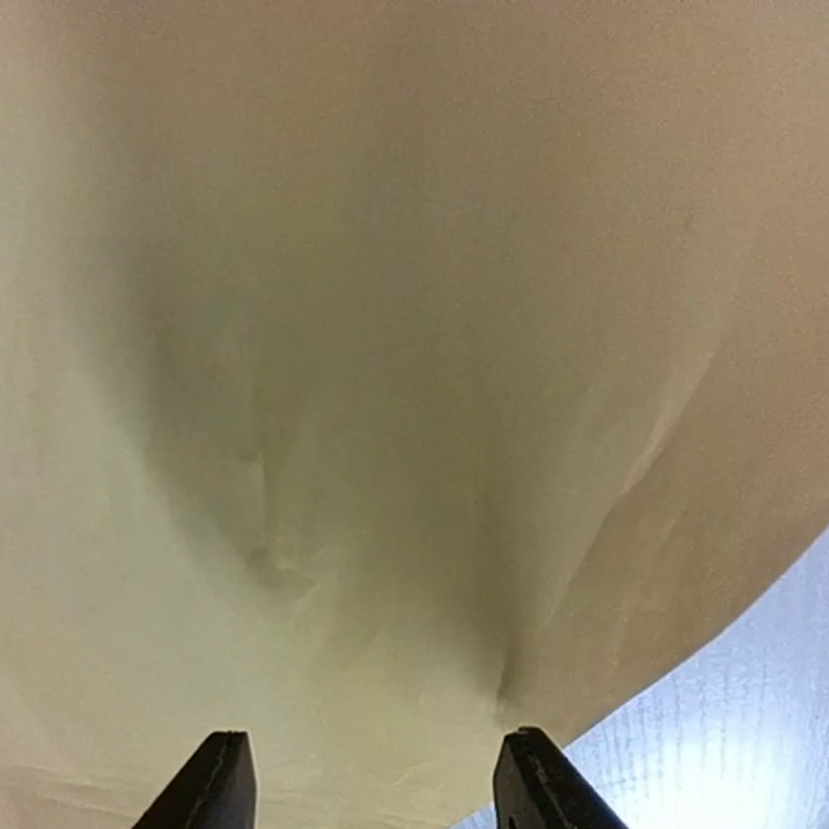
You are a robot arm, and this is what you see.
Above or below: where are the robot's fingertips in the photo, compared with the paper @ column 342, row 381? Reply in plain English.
The robot's fingertips appear below the paper @ column 342, row 381 in the photo.
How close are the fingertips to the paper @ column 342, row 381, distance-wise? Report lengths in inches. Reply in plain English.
The distance from the fingertips to the paper @ column 342, row 381 is 2.5 in.
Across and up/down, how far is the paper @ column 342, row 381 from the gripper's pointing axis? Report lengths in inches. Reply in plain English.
The alignment correction needed for the paper @ column 342, row 381 in the tool frame is 0.3 in to the left and 1.9 in up.
